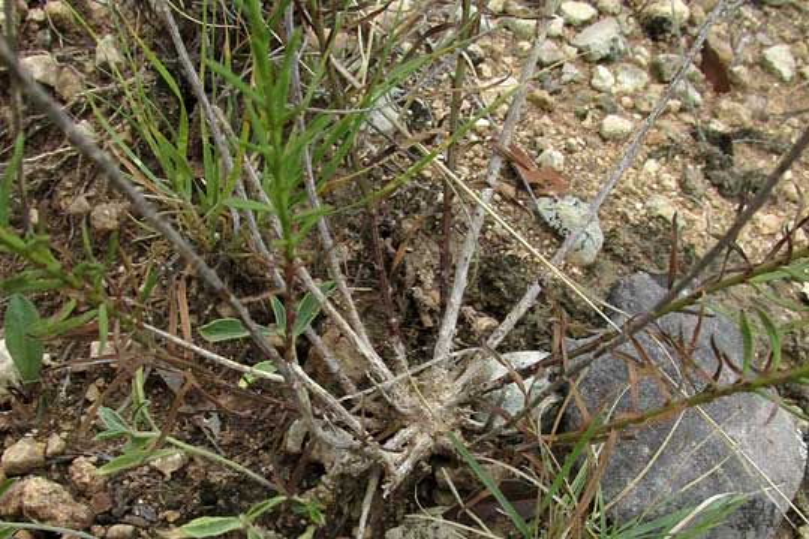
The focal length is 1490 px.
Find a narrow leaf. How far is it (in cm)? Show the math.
Location: (223, 330)
Endpoints: (200, 333), (244, 328)
Apparent size = √((244 − 200)² + (333 − 328)²) = 44 px
True size ≈ 1.9 cm
Distance = focal length × true size ÷ apparent size = 1490 × 1.9 ÷ 44 = 64.3 cm
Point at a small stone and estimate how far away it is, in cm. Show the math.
Location: (513, 390)
Endpoints: (493, 424), (531, 351)
Apparent size = √((531 − 493)² + (424 − 351)²) = 82 px
True size ≈ 3.8 cm
Distance = focal length × true size ÷ apparent size = 1490 × 3.8 ÷ 82 = 69.0 cm
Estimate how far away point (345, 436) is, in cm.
63.7
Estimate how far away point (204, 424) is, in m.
0.690
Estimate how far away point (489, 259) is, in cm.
75.2
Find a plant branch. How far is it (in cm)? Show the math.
Location: (487, 196)
Endpoints: (436, 358), (550, 14)
Apparent size = √((550 − 436)² + (358 − 14)²) = 362 px
True size ≈ 16.7 cm
Distance = focal length × true size ÷ apparent size = 1490 × 16.7 ÷ 362 = 68.7 cm
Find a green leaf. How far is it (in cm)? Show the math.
Location: (134, 460)
Endpoints: (99, 469), (176, 449)
Apparent size = √((176 − 99)² + (469 − 449)²) = 80 px
True size ≈ 3.1 cm
Distance = focal length × true size ÷ apparent size = 1490 × 3.1 ÷ 80 = 57.7 cm
